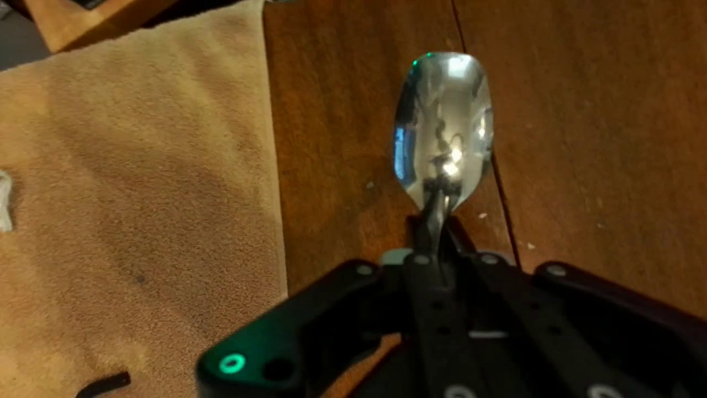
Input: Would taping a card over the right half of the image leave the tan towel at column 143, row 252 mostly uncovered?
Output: yes
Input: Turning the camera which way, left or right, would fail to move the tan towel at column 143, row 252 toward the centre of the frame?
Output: right
